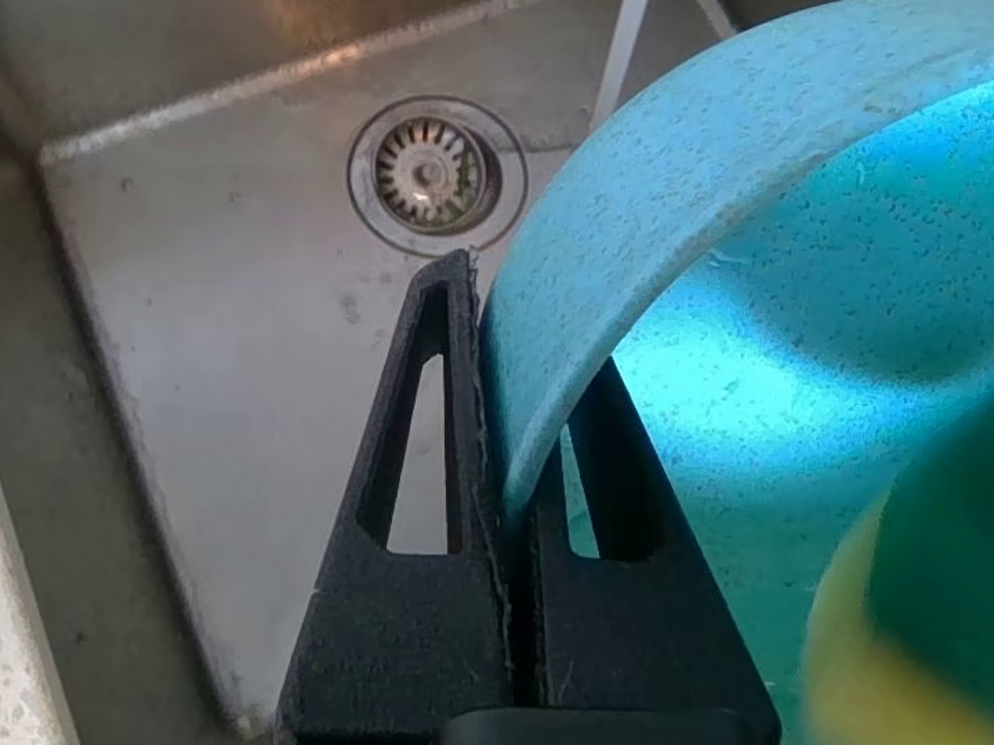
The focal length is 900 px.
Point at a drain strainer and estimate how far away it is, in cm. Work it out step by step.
Location: (438, 166)
Edge pixels: (350, 190), (523, 158)
Apparent span = √((523 − 350)² + (190 − 158)²) = 176 px
Real span ≈ 12.3 cm
Depth = focal length × real span ÷ apparent span = 900 × 12.3 ÷ 176 = 62.9 cm
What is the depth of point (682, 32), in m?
0.642
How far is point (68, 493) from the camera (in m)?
0.379
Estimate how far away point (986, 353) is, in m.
0.174
